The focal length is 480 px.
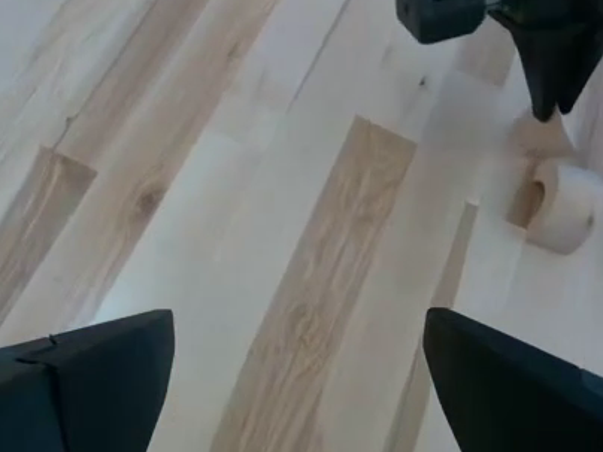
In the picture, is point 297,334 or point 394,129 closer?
point 297,334

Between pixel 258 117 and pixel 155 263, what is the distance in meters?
0.121

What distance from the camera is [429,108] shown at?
35.9 cm

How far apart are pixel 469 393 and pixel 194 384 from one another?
0.667 ft

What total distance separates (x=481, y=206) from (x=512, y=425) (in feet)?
0.917

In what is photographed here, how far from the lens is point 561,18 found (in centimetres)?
28.0

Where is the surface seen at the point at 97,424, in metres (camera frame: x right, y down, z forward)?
(-0.029, 0.028, 0.065)

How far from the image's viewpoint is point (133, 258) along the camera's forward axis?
0.279m

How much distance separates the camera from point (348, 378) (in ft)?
0.924

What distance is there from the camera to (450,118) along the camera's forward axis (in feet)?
1.180

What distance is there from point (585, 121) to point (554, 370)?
1.195 feet

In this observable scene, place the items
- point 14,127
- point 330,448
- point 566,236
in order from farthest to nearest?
point 566,236 > point 14,127 > point 330,448

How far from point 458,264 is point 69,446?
0.963 feet

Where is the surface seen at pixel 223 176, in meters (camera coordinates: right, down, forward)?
(-0.051, -0.031, 0.309)

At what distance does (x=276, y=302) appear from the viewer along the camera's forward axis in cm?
28.8

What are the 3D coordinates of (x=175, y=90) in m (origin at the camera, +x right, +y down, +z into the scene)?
(-0.086, -0.091, 0.323)

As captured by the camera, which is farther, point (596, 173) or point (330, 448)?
point (596, 173)

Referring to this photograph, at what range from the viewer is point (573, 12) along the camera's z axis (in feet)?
0.930

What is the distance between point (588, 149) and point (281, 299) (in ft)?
0.841

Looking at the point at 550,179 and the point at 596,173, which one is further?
the point at 596,173

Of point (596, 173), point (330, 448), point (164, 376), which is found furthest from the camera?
point (596, 173)

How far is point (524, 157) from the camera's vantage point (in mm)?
361

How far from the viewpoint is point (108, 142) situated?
30.1cm
